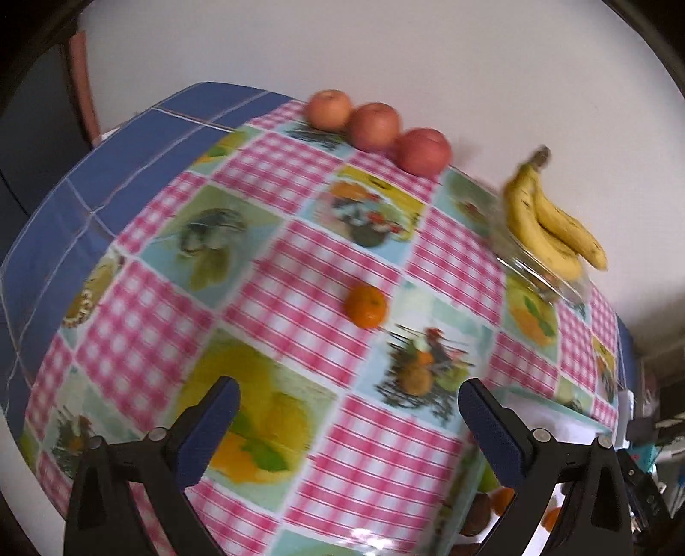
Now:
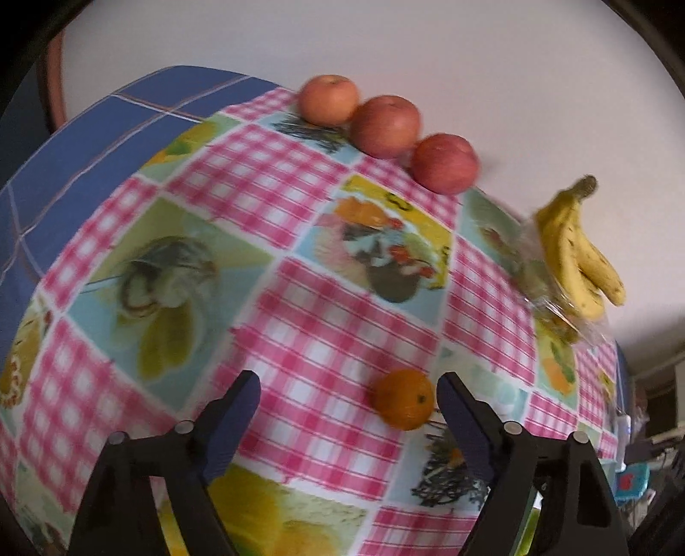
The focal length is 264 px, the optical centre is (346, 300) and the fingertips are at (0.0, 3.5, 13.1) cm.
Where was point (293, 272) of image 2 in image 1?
[297, 228]
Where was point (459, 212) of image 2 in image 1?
[436, 190]
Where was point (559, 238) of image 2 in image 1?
[514, 200]
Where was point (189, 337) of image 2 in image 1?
[226, 266]
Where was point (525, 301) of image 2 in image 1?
[497, 260]
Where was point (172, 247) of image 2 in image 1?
[216, 214]
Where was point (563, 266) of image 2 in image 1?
[519, 222]
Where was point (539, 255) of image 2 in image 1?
[502, 218]
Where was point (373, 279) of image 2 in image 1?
[353, 233]
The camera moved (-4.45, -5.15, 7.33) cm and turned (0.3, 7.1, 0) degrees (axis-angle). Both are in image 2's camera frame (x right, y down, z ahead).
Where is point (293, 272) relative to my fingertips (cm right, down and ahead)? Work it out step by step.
Same point in image 1: (297, 228)
Lens distortion: too large to triangulate
Depth ≈ 16.6 cm
Right of the camera = (x − centre x) × depth ÷ focal length = (293 − 346) × 16.6 ÷ 264 = -3.3 cm
Down from the camera = (y − centre y) × depth ÷ focal length = (272 − 300) × 16.6 ÷ 264 = -1.8 cm
From the fingertips = (right, down, depth) − fingertips = (-3.3, -1.8, 16.6) − (0.0, 3.5, 13.1) = (-3.3, -5.3, 3.5) cm
Between the fingers? no
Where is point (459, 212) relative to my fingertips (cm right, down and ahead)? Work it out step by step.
Same point in image 1: (436, 190)
Lens distortion: noticeable, but triangulation still works here
With the camera's turn undone = (436, 190) rotated by (-0.3, -7.1, 0) degrees = (401, 195)
Parallax in x = 401 − 459 = -58 px
Pixels from centre = 401 − 346 = 55 px
Depth = (focal length × move right − pixels from centre × move ahead) ÷ parallax = (264 × (-4.45) − 55 × 7.33) ÷ (-58) = (-1174.8 − 403.15) ÷ (-58) = -1577.95 ÷ (-58) = 27.2 cm
Right of the camera ≈ 12.9 cm
Down from the camera ≈ -10.1 cm
From the fingertips = (right, down, depth) − fingertips = (12.9, -10.1, 27.2) − (0.0, 3.5, 13.1) = (12.9, -13.6, 14.1) cm
Between the fingers? no
